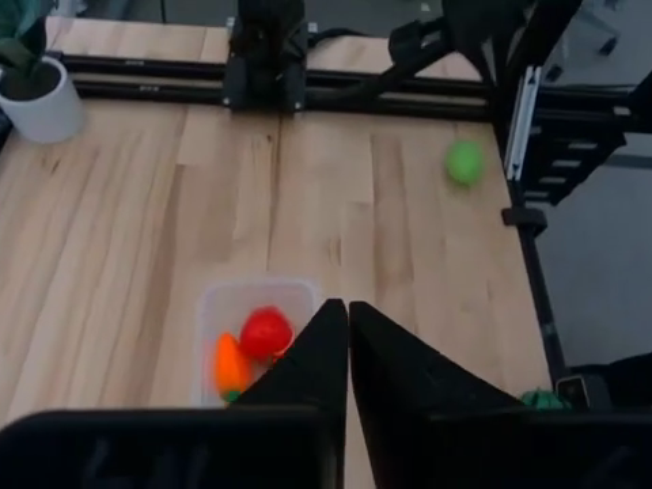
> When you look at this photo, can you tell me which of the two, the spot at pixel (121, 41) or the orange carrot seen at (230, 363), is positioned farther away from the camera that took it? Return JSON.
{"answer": "spot at pixel (121, 41)"}
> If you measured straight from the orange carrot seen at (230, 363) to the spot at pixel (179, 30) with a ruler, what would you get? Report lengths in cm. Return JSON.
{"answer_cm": 59.9}
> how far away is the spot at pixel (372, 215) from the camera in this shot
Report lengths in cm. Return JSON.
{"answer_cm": 60.2}
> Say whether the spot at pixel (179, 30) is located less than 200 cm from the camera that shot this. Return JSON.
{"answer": true}
